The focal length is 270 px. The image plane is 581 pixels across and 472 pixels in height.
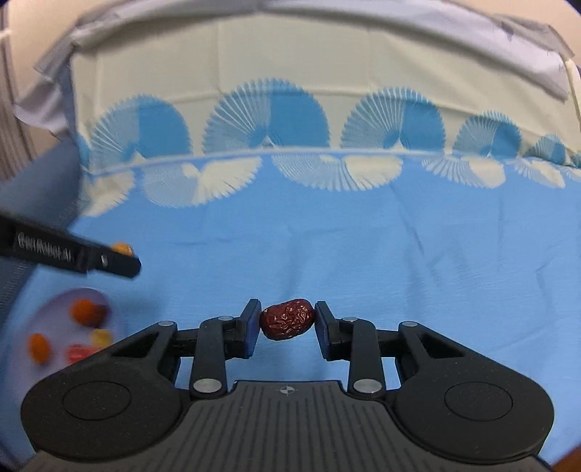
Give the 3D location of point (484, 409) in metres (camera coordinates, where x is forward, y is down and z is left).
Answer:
(0.039, 0.037, -0.043)

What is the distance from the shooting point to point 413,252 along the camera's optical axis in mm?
335

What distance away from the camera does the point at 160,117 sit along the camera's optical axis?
507mm

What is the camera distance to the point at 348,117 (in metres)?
0.540

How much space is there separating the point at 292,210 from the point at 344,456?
406 millimetres

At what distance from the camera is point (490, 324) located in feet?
0.769

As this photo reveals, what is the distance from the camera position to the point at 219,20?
41.6cm

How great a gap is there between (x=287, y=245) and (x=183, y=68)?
0.452 metres

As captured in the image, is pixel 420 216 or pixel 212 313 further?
pixel 420 216

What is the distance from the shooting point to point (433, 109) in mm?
523

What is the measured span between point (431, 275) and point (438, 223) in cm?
11.8

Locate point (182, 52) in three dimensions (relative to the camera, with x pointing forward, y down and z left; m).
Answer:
(0.445, -0.411, 0.231)

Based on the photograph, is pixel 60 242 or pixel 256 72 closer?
pixel 60 242

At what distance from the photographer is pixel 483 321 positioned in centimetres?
24.0

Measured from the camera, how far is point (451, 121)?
1.752 ft

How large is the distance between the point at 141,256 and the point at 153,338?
0.344m

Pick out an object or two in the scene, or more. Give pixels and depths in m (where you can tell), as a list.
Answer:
- wrinkled dark red date [287,318]: 0.131 m
- pale lavender plate [57,305]
- yellow fruit [121,248]

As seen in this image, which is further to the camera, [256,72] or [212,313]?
[256,72]
